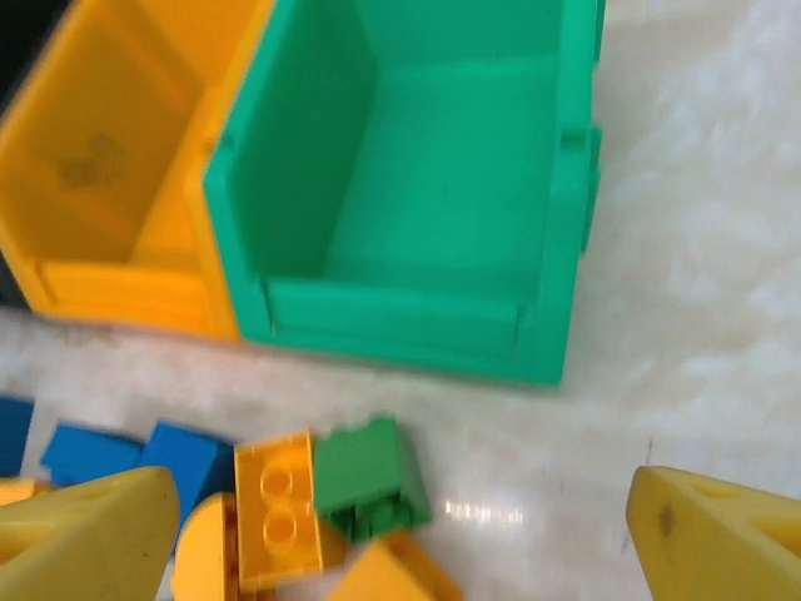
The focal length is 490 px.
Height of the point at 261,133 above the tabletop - 3 inches
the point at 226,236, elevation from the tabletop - 3 inches
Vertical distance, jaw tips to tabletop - 4 inches
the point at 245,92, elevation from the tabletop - 3 inches
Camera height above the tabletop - 8 inches
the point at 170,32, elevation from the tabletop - 2 inches
